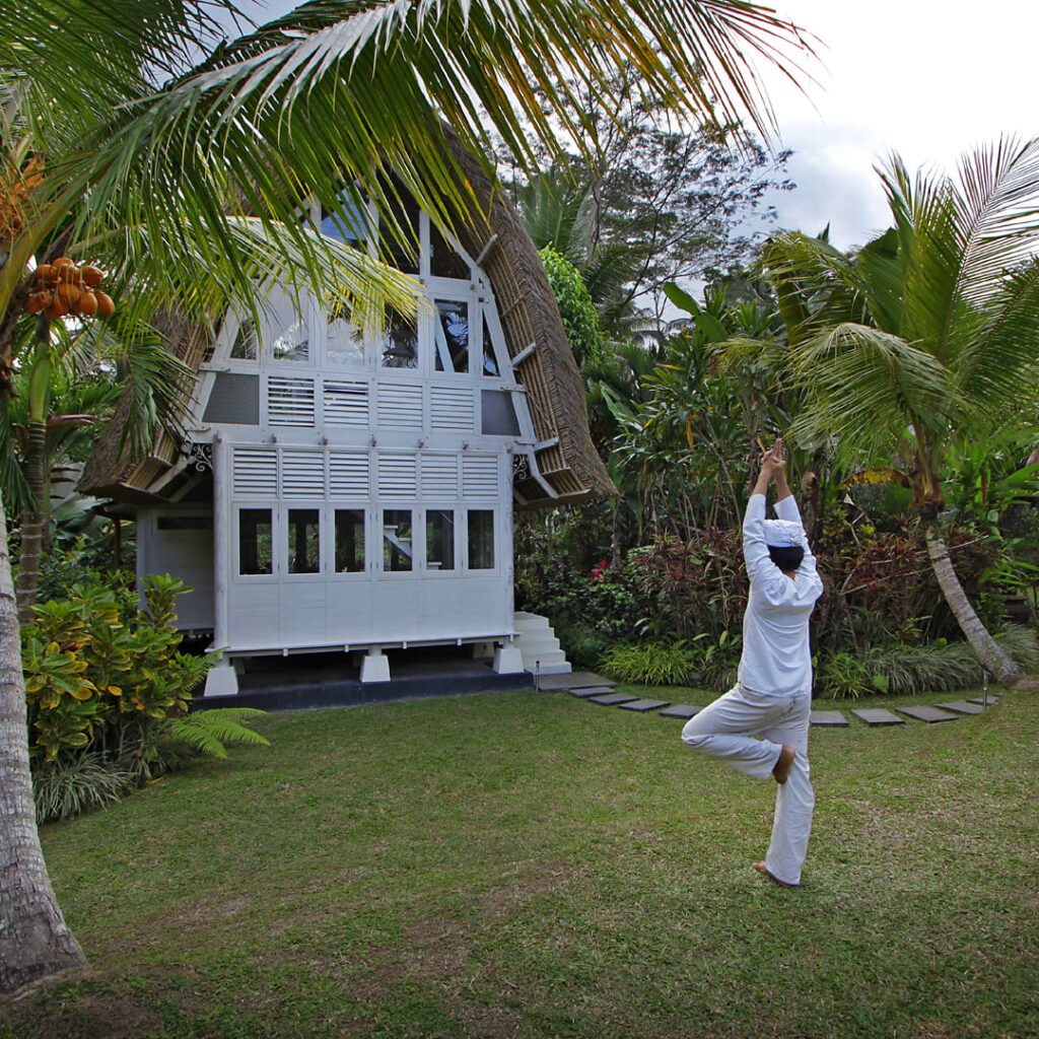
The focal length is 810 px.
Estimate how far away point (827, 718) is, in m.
7.24
